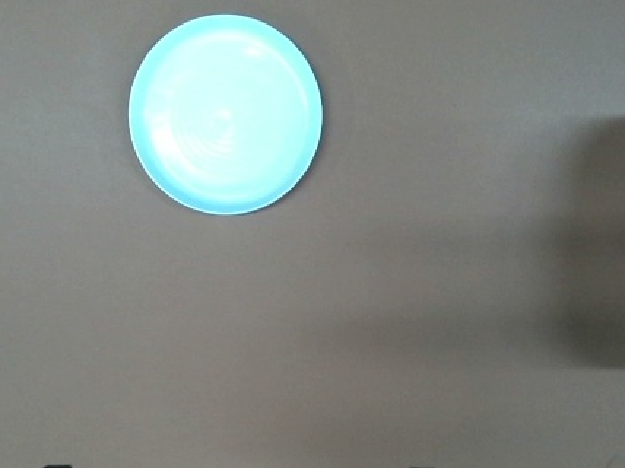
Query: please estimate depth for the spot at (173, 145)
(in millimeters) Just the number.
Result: 560
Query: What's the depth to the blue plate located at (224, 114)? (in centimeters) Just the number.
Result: 56.1
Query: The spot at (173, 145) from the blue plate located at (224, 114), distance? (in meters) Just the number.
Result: 0.059
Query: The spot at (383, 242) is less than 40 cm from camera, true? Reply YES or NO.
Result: NO
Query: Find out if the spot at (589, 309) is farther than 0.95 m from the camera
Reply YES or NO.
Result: NO
